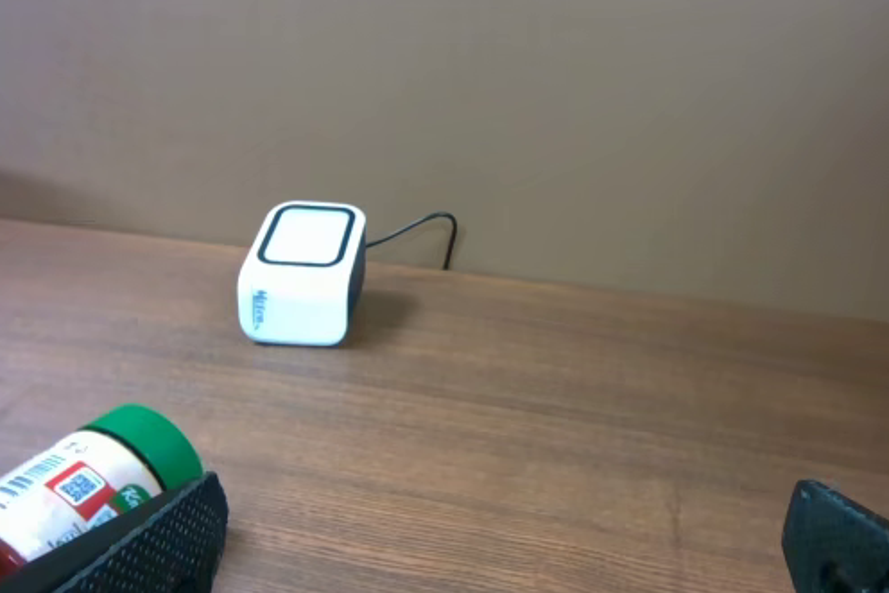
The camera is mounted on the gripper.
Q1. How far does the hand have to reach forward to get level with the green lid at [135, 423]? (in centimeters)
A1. 16.1cm ahead.

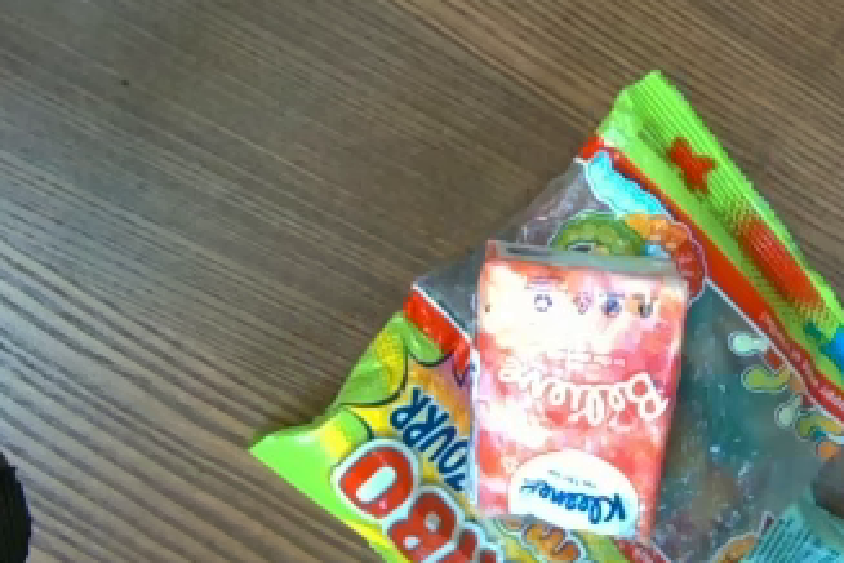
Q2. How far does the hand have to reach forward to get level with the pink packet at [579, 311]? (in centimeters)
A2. 10.4cm ahead.

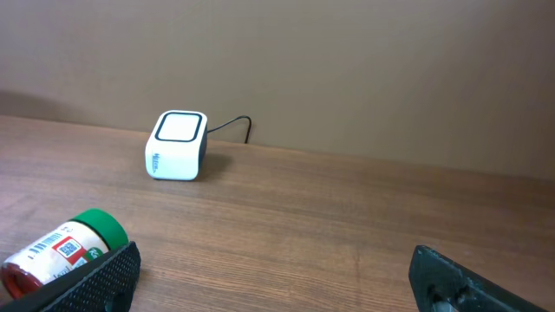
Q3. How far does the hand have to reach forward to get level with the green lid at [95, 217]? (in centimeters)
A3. 16.1cm ahead.

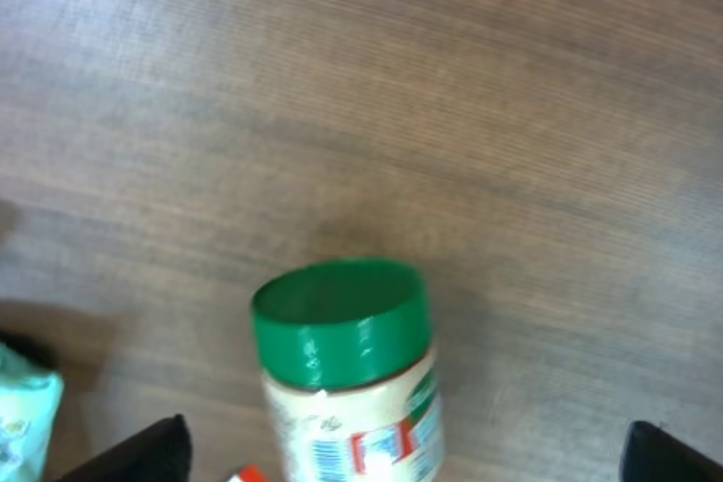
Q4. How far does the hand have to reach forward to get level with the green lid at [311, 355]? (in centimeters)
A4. 6.4cm ahead.

